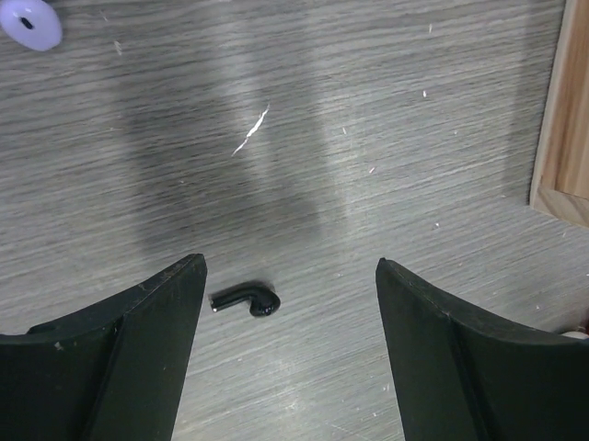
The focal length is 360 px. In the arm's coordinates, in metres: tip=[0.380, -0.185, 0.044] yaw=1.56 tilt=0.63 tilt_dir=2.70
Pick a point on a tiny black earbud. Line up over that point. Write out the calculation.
Tiny black earbud: at (264, 302)
Going straight down, the gripper lands at: (274, 242)
Error right in the picture: about -0.006 m
Error up in the picture: about -0.029 m
Picture right, in the arm's axes = (cos(yaw), sin(yaw)) = (cos(1.56), sin(1.56)) = (0.011, 1.000)
Picture up, in the arm's axes = (-sin(yaw), cos(yaw)) = (-1.000, 0.011)
Move = error right * picture right + error up * picture up = -0.006 * (0.011, 1.000) + (-0.029) * (-1.000, 0.011) = (0.029, -0.006) m
Goal = tip + move = (0.380, -0.185) + (0.029, -0.006) = (0.409, -0.191) m
Length of the move = sqrt(0.029^2 + (-0.006)^2) = 0.030 m
Already lined up (within 0.02 m)? 0.030 >= 0.02, so no
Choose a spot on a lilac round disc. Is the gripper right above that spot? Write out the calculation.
Lilac round disc: at (29, 22)
Going straight down, the gripper lands at: (274, 242)
Error right in the picture: about -0.080 m
Error up in the picture: about 0.086 m
Picture right, in the arm's axes = (cos(yaw), sin(yaw)) = (cos(1.56), sin(1.56)) = (0.011, 1.000)
Picture up, in the arm's axes = (-sin(yaw), cos(yaw)) = (-1.000, 0.011)
Move = error right * picture right + error up * picture up = -0.080 * (0.011, 1.000) + 0.086 * (-1.000, 0.011) = (-0.087, -0.079) m
Goal = tip + move = (0.380, -0.185) + (-0.087, -0.079) = (0.293, -0.264) m
Length of the move = sqrt((-0.087)^2 + (-0.079)^2) = 0.118 m
Lined up (within 0.02 m)? 0.118 >= 0.02, so no
